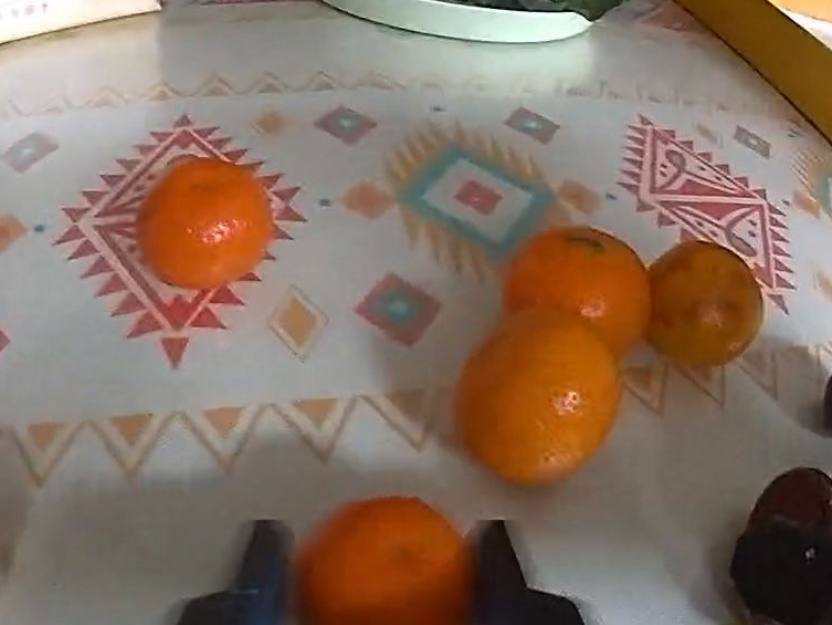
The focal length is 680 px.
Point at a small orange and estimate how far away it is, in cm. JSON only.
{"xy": [383, 586], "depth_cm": 10.3}
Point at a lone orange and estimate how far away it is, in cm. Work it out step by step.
Location: (203, 222)
Endpoints: (172, 284), (240, 165)
Apparent size = sqrt((240 - 172)**2 + (284 - 165)**2) = 137 px
Physical size ~ 3.4 cm
Distance = focal length * physical size / apparent size = 680 * 3.4 / 137 = 16.9 cm
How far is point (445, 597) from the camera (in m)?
0.105
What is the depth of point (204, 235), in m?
0.156
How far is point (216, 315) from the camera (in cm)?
16.9
